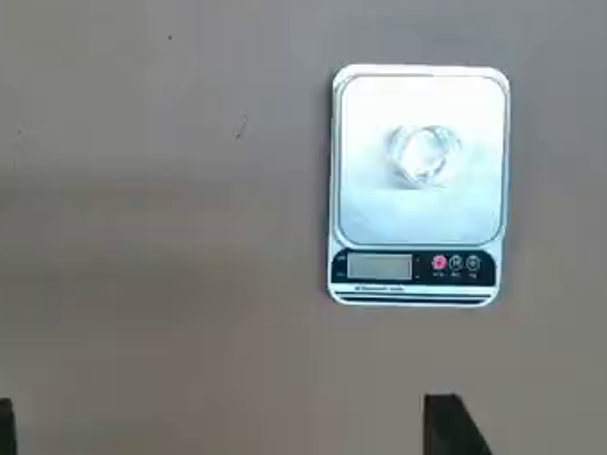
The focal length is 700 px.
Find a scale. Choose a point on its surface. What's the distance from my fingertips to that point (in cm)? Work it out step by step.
Where the fingertips would meet: at (225, 400), depth ~ 15.6 cm
Scale: at (418, 172), depth ~ 56.4 cm
Forward = object depth - fingertip depth = 56.4 - 15.6 = 40.8 cm
Right of the fingertips ~ 13.4 cm
Down from the fingertips ~ -4.2 cm
Total distance = sqrt(forward**2 + right**2 + down**2) = sqrt(40.8**2 + 13.4**2 + (-4.2)**2) = 43.1 cm
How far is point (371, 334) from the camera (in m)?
0.61
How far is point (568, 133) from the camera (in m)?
0.59
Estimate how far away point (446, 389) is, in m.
0.61
